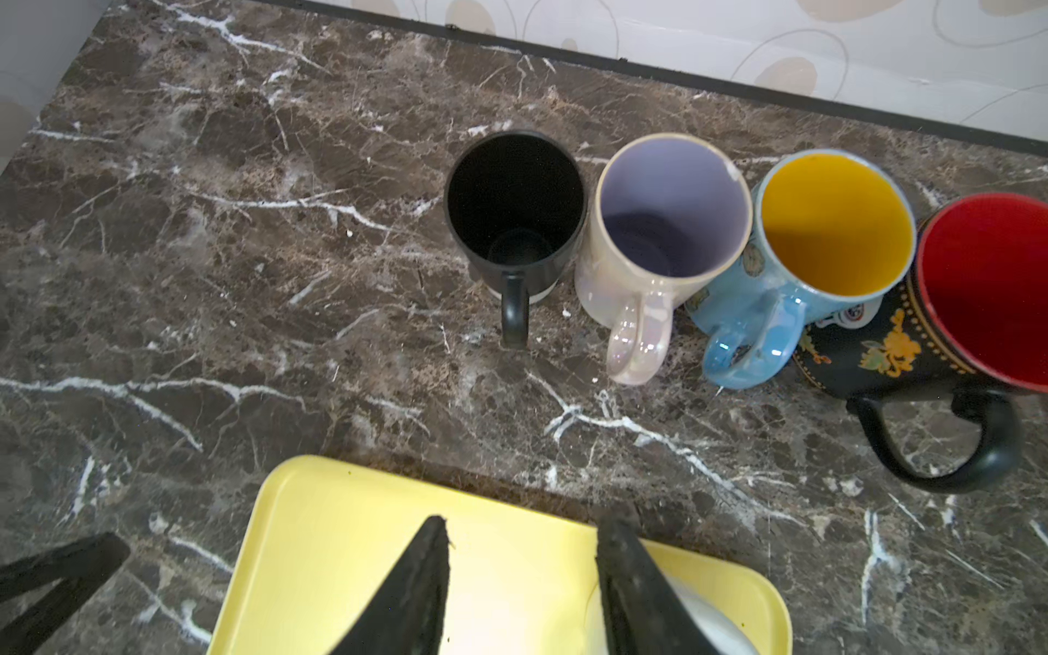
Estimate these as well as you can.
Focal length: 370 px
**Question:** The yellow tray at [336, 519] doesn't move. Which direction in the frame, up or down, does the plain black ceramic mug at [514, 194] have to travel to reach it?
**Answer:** down

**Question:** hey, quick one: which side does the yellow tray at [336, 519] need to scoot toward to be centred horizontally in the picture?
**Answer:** right

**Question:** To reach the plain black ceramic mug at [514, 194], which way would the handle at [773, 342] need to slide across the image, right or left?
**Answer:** left

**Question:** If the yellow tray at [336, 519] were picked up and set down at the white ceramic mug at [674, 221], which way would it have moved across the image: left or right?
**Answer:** right

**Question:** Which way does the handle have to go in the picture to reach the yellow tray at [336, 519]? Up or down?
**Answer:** down

